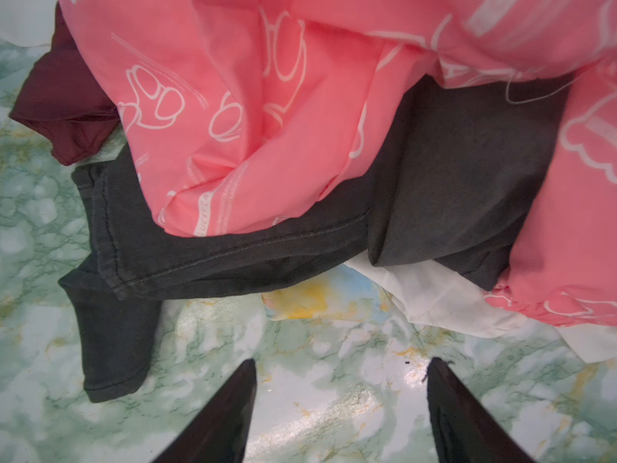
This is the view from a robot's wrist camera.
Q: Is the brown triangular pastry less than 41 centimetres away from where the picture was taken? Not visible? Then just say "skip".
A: skip
